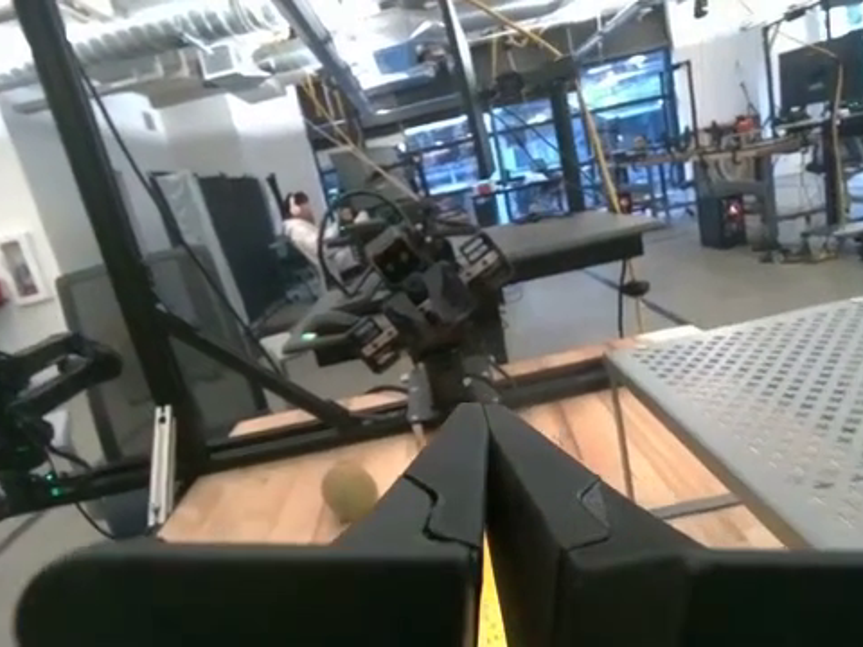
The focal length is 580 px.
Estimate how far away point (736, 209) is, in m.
4.937
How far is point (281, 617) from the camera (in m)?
0.036
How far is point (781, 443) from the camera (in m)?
0.289
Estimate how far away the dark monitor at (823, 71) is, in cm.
388.0
